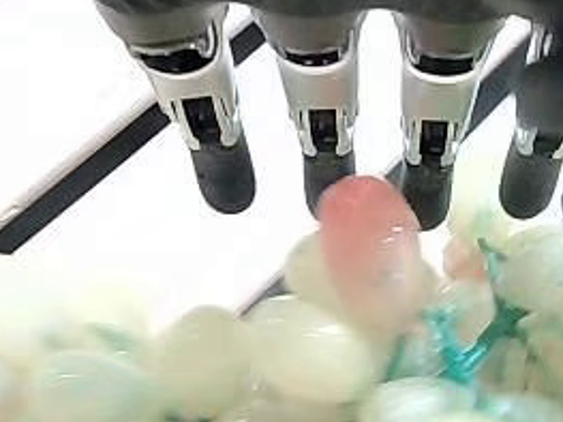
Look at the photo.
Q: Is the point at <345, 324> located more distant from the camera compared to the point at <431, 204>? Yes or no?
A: No.
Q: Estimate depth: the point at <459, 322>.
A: It's 145 millimetres away.
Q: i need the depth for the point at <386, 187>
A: It's roughly 144 millimetres from the lens.
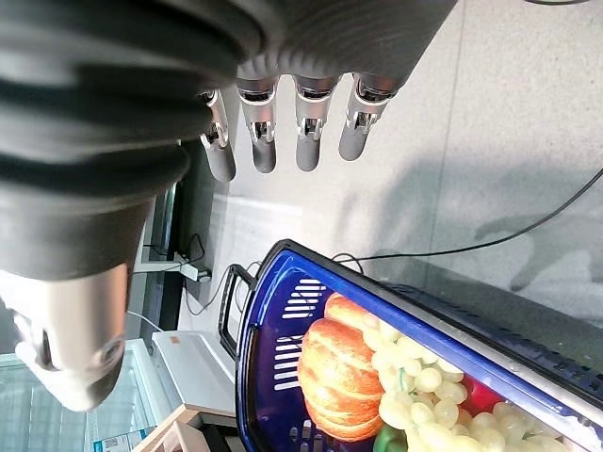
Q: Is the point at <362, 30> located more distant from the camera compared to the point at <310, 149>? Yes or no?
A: No.
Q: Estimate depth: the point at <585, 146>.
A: It's 486 millimetres away.
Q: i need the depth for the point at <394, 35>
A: It's roughly 78 millimetres from the lens.
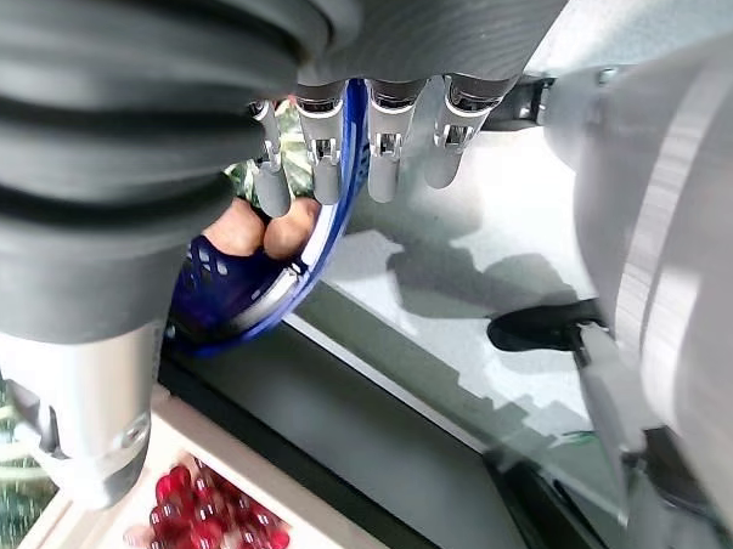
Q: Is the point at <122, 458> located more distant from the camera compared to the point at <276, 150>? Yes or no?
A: No.
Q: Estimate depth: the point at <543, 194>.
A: It's 597 millimetres away.
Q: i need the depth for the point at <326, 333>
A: It's roughly 752 millimetres from the lens.
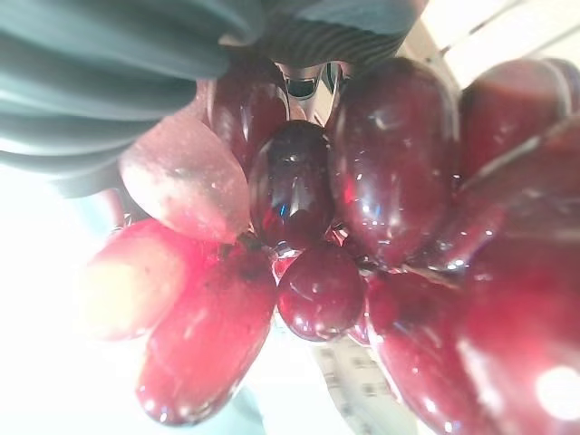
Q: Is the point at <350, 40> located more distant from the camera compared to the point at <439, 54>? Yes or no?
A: No.
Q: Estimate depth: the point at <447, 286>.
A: It's 68 millimetres away.
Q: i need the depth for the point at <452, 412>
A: It's roughly 65 millimetres from the lens.
